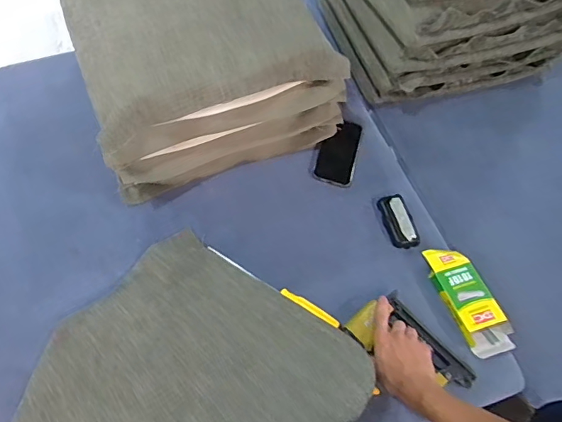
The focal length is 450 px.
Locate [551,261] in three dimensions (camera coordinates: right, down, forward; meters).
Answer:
(0.815, 0.151, 1.592)

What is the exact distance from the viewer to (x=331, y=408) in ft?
1.896

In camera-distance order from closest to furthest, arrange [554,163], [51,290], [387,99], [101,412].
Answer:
[101,412], [51,290], [387,99], [554,163]

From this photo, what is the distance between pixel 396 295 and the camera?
88.5 cm

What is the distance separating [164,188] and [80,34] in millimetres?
346

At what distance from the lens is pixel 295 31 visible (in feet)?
2.686

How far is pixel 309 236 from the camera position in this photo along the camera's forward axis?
966 millimetres

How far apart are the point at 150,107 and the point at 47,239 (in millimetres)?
372

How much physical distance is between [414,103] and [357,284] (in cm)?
45.1

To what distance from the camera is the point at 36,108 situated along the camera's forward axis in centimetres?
95.9

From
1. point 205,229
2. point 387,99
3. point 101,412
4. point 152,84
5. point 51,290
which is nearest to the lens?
point 101,412

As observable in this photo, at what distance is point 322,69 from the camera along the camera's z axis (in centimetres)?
84.0

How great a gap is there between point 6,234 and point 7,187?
0.116 metres

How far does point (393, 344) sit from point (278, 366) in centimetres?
24.7

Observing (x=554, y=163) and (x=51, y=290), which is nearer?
(x=51, y=290)

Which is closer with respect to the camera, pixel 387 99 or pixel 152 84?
pixel 152 84

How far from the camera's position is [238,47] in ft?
2.603

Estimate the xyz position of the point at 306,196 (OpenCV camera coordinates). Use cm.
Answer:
(4.8, -3.2, 97.2)

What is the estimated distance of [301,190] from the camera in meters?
0.973

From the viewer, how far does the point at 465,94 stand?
113.6 centimetres

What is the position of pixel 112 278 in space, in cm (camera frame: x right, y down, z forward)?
(-33.1, 13.3, 83.4)

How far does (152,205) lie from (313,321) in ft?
1.429

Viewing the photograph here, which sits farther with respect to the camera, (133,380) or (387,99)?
(387,99)
